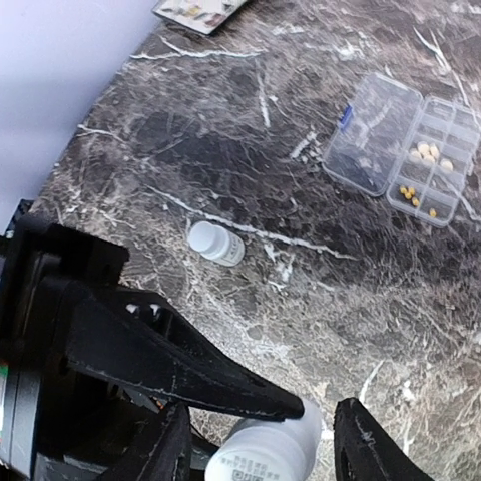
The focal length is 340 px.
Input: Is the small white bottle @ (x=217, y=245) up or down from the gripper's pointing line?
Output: down
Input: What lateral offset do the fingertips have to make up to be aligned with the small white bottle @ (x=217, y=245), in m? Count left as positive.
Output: +0.041
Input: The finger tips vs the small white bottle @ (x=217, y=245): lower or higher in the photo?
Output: lower
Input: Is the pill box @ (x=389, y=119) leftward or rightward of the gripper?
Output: right
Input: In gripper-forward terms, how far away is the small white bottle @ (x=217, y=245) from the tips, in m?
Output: 0.219
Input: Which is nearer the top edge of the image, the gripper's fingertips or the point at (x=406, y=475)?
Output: the gripper's fingertips
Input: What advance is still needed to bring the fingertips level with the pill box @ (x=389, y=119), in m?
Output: 0.294
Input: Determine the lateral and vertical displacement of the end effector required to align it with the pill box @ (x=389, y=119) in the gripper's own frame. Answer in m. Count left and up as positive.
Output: (-0.134, +0.060)
